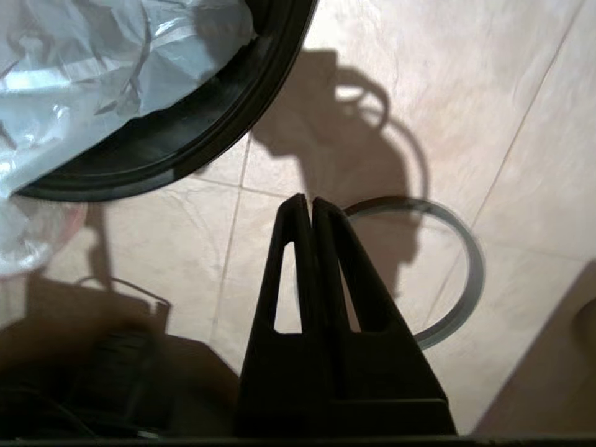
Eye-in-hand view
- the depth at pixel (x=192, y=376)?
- 0.638 meters
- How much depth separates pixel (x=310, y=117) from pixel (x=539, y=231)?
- 0.078 meters
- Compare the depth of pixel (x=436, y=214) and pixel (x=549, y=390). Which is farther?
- Pixel (x=549, y=390)
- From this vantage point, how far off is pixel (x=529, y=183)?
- 0.501 meters
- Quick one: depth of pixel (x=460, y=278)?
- 0.564 meters
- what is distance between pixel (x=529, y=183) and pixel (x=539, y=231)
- 0.076 meters
